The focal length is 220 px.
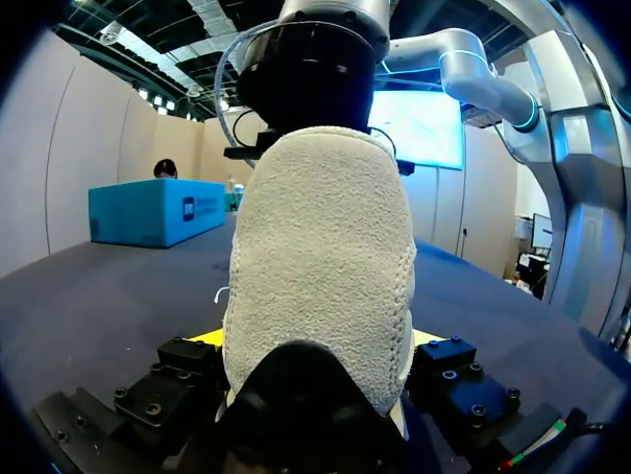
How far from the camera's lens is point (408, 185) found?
2084mm

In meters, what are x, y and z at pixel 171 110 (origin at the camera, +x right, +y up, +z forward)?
(-3.609, 3.204, 3.975)

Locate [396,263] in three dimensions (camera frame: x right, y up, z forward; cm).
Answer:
(2.3, -0.8, 6.0)

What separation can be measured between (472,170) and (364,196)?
2.69 metres

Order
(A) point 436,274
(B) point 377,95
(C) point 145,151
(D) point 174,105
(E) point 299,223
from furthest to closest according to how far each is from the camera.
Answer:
(D) point 174,105 → (C) point 145,151 → (B) point 377,95 → (A) point 436,274 → (E) point 299,223

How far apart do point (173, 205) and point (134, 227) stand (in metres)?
0.11

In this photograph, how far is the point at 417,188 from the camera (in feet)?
6.75

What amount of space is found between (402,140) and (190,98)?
5.57 metres

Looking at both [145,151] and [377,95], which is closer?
[377,95]

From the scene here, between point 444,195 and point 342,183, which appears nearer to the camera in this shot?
point 342,183

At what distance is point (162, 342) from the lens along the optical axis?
124 mm

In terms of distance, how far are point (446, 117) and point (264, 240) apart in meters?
1.88

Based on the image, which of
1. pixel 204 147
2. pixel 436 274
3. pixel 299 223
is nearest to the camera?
pixel 299 223

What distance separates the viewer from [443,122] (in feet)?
4.38

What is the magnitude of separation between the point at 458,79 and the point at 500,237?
259.8 cm

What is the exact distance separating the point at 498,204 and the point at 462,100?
2.42 meters

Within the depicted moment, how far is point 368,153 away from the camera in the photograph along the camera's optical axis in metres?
0.06

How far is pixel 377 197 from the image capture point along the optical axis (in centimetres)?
6.2

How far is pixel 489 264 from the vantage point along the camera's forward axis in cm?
205.6

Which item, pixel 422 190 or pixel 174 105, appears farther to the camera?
pixel 174 105

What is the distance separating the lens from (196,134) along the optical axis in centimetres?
237.1

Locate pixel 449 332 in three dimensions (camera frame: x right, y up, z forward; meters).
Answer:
(0.122, -0.087, 0.161)

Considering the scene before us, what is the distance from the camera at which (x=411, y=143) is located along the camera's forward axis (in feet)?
4.90
